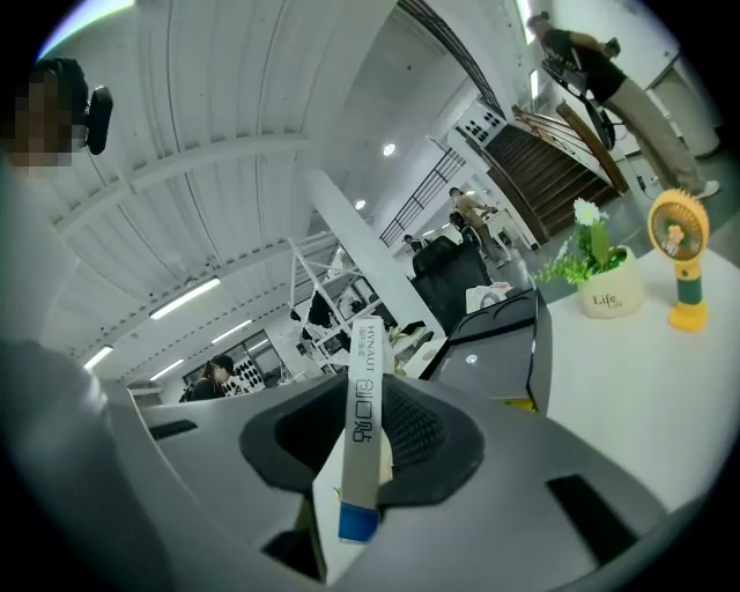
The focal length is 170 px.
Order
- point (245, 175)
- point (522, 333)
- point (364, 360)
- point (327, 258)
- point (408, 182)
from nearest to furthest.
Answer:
1. point (364, 360)
2. point (522, 333)
3. point (245, 175)
4. point (327, 258)
5. point (408, 182)

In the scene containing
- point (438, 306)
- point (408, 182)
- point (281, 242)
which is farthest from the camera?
point (408, 182)

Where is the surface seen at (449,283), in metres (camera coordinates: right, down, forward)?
(0.556, -0.057, 1.120)

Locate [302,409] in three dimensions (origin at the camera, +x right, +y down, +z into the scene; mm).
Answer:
(-30, 54, 68)

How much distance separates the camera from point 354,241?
5.226ft

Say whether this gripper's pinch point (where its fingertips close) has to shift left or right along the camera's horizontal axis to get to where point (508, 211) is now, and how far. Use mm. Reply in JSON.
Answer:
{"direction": "right", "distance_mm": 2085}

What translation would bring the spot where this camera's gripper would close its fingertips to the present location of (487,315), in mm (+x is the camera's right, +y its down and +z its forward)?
(269, -3, 230)

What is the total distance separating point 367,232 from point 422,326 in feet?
3.314

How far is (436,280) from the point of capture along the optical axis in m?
1.175

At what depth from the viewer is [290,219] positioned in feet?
8.404

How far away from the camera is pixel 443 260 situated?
1.105 metres

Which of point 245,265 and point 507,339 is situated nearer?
point 507,339

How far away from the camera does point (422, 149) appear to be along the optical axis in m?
5.578

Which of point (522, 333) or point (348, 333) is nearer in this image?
point (522, 333)

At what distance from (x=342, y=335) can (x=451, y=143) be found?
3168 mm

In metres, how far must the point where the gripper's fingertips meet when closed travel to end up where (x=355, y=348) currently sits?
0.018

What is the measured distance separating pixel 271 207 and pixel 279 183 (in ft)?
1.296

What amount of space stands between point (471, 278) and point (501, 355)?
0.933 m

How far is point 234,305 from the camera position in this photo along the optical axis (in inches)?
141.77

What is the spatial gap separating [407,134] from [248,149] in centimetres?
640.8

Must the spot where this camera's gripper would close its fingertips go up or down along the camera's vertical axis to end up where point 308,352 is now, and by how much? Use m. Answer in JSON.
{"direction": "down", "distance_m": 1.896}

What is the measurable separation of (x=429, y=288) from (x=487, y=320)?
939 millimetres

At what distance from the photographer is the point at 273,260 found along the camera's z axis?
3.243m

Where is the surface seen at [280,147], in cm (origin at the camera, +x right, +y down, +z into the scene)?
(-82.0, -137.1, 127.0)

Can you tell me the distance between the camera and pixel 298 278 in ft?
7.180

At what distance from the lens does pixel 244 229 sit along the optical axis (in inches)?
82.89
